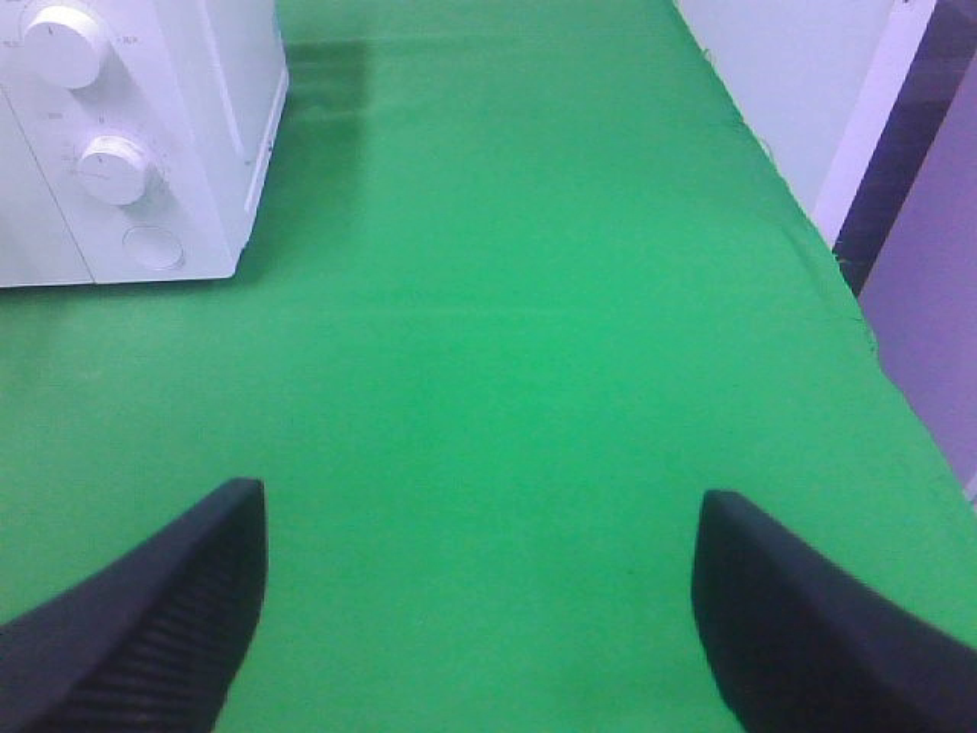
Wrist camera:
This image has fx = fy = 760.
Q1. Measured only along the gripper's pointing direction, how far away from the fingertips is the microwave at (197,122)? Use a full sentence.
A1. The approach depth from the fingertips to the microwave at (197,122) is about 37.5 centimeters.

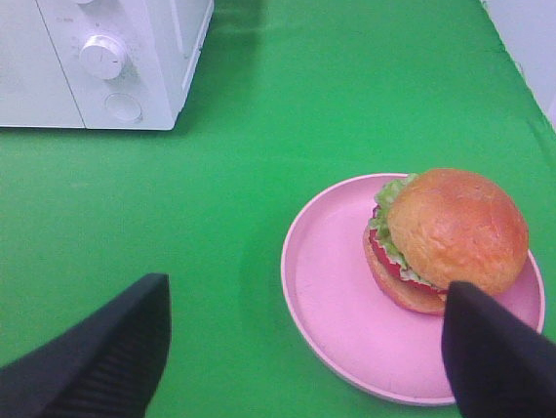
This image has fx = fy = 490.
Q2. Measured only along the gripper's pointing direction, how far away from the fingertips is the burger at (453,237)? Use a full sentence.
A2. The approach depth from the fingertips to the burger at (453,237) is about 19.0 centimeters.

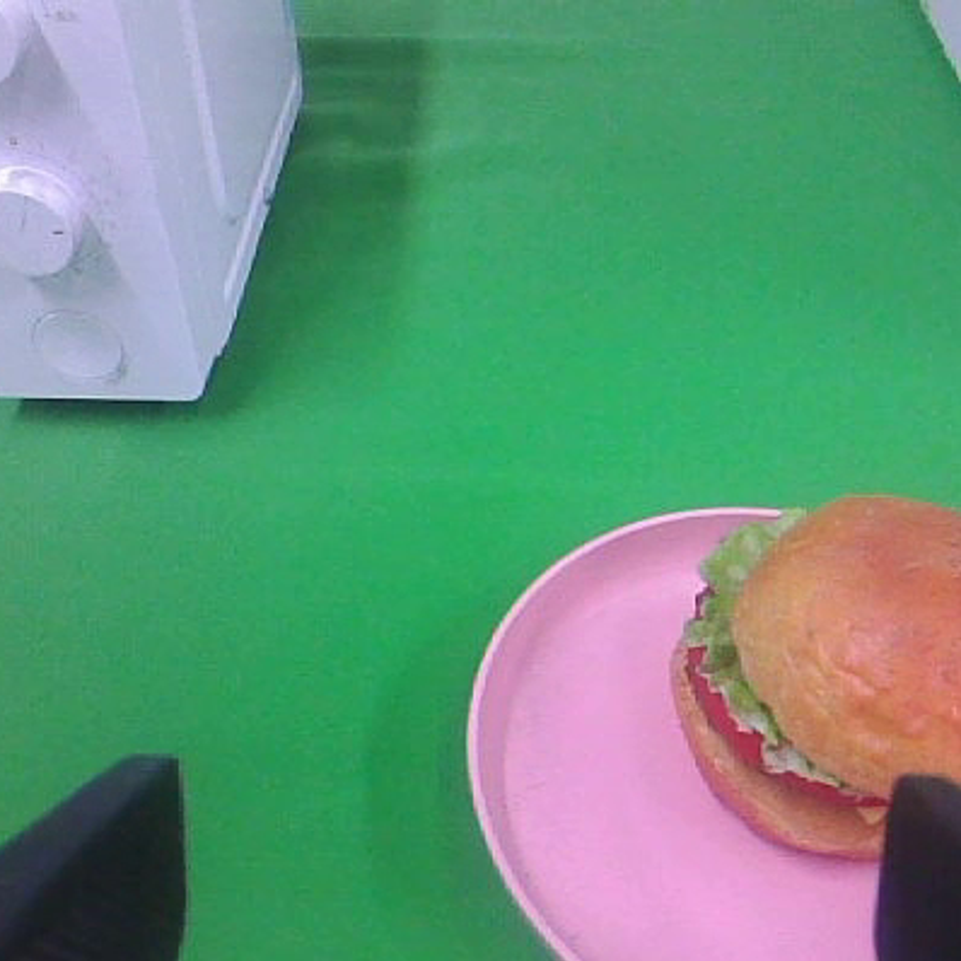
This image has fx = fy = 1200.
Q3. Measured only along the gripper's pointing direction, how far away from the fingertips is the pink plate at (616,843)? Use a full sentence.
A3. The approach depth from the fingertips to the pink plate at (616,843) is about 21.9 centimeters.

